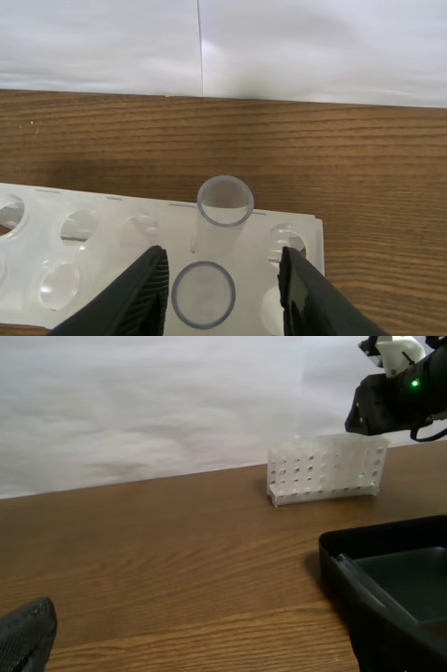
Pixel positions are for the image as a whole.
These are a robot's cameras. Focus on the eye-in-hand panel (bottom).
From the image, the width of the rack at (x=329, y=471) is estimated at 10.3 centimetres.
From one end to the other, the rack at (x=329, y=471) is roughly 18.6 centimetres.
Looking through the camera, the rack at (x=329, y=471) is about 47.5 centimetres away.
